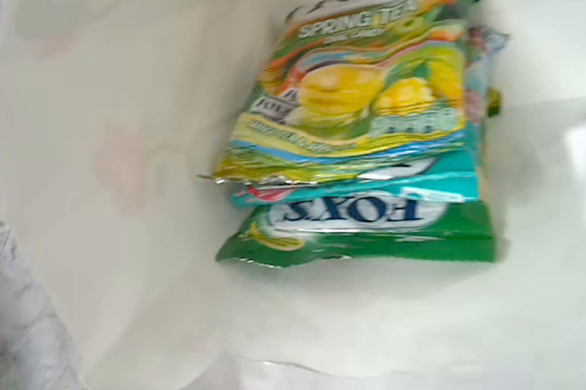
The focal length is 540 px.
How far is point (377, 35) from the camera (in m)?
0.31
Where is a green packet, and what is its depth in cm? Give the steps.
Pixel: (369, 224)
Edges: (237, 232), (491, 226)
Span in pixels = sqrt((491 - 237)^2 + (232 - 226)^2) = 254 px
Physical span: about 12.7 cm
Depth = focal length * physical span / span in pixels = 540 * 12.7 / 254 = 27.0 cm
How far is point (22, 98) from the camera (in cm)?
18.0
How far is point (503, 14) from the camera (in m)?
0.33
